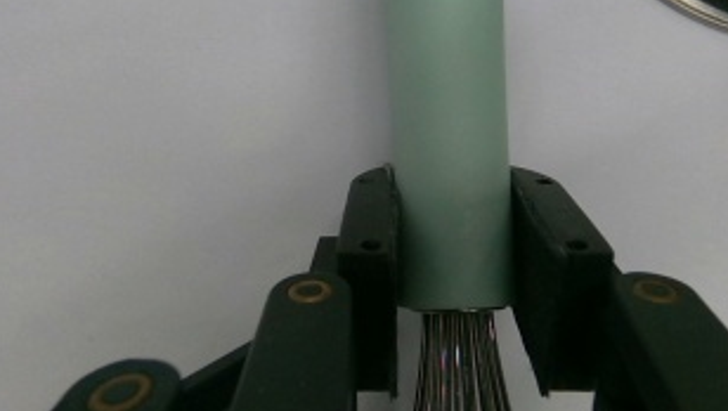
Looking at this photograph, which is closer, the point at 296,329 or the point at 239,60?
the point at 296,329

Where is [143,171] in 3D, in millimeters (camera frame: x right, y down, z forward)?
(-49, -8, 116)

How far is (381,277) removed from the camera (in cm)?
7.5

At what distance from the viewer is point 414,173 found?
3.47 inches

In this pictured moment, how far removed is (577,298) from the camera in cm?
7.4

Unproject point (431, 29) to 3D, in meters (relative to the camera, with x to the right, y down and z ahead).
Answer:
(0.011, -0.030, 0.085)

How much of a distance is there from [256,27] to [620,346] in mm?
101

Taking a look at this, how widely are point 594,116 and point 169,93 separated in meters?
0.10

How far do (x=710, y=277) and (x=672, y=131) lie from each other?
40 mm

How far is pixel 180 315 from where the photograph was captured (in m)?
0.12

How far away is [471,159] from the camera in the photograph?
86mm

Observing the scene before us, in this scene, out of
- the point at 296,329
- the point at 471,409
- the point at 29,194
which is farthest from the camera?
the point at 29,194

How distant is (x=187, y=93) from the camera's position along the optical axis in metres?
0.12

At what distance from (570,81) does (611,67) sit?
1.3cm

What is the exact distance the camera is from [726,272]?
130mm

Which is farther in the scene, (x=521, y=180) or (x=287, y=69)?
(x=287, y=69)

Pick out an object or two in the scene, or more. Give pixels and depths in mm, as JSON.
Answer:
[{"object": "whisk", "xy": [447, 100], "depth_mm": 85}]

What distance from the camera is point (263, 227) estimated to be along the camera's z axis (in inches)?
4.66
